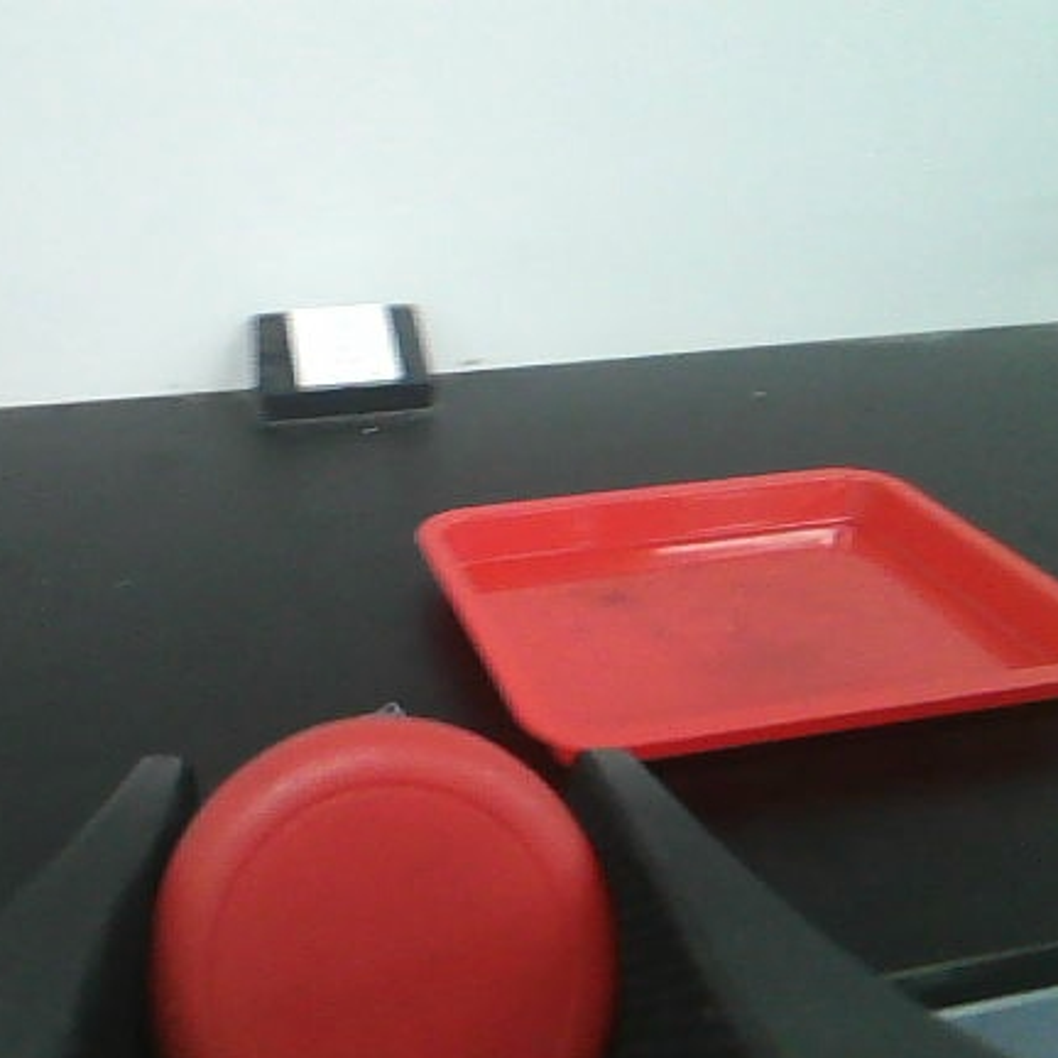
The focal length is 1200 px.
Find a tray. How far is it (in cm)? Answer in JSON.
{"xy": [655, 623], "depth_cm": 69.7}
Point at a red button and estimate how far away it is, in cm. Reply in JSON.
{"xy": [383, 941], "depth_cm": 9.9}
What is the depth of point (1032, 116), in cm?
113.3
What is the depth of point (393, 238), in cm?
105.7
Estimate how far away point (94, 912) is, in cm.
8.6
